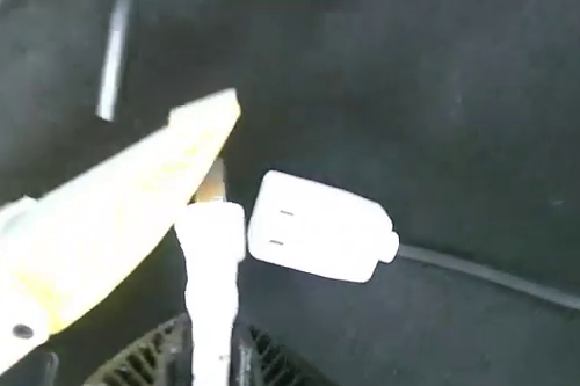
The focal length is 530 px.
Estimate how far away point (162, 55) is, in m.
0.19
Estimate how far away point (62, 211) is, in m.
0.13
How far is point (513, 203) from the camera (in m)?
0.20
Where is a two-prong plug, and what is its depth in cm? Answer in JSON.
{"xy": [210, 266], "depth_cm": 12.6}
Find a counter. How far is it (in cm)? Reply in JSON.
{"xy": [484, 109], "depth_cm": 18.8}
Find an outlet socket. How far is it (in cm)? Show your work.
Location: (320, 226)
Endpoints: (253, 211), (397, 251)
Apparent span = √((397 − 253)² + (251 − 211)²) = 149 px
Physical span ≈ 5.6 cm
Depth = focal length × physical span / apparent span = 530 × 5.6 / 149 = 19.9 cm
